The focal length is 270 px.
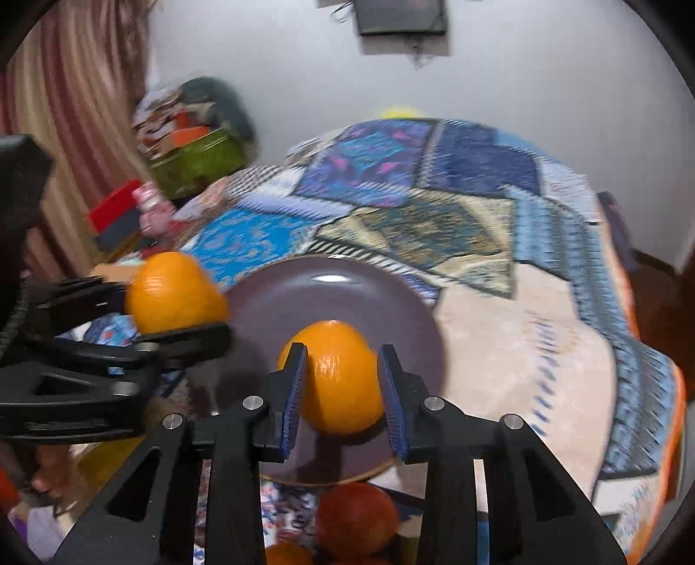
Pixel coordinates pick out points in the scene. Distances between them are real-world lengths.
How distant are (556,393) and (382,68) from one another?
134.3cm

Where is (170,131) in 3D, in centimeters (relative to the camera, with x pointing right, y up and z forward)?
(-94.4, 87.8, 108.7)

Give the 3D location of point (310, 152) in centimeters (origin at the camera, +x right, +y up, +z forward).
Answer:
(-6.6, 30.7, 55.0)

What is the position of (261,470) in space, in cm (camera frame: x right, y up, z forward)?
(-4.7, -11.1, 13.1)

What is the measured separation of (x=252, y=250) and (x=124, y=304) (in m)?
0.21

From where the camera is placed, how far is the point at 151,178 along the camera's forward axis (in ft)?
4.11

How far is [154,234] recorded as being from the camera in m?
0.80

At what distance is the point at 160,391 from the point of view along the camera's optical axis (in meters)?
0.18

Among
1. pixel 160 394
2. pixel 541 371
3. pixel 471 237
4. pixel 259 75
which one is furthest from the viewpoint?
pixel 259 75

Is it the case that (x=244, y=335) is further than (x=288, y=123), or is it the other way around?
(x=288, y=123)

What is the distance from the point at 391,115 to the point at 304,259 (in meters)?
1.20

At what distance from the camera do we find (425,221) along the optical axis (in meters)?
0.35

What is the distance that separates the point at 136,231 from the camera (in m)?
0.79

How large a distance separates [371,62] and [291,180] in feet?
3.25

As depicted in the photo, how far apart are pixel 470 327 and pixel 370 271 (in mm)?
101

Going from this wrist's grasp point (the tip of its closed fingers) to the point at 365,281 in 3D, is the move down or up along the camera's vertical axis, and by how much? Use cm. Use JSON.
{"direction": "up", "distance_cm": 4.2}

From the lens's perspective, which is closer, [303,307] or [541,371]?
[541,371]

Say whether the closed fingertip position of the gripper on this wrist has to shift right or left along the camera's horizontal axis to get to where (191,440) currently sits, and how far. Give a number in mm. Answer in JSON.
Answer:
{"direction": "left", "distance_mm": 43}

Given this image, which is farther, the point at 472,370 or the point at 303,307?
the point at 303,307

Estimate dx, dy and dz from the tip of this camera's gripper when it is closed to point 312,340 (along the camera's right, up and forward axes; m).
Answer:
(-0.015, 0.010, 0.004)

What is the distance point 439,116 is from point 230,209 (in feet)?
3.56

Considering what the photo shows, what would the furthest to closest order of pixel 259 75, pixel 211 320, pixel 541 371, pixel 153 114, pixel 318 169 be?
pixel 153 114, pixel 259 75, pixel 318 169, pixel 541 371, pixel 211 320

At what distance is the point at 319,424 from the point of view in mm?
125

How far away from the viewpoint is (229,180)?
90.2cm

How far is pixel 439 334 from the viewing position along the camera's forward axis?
19.0 centimetres

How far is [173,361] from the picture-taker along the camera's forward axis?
0.302ft

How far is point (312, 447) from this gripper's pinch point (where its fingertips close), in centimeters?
7.0
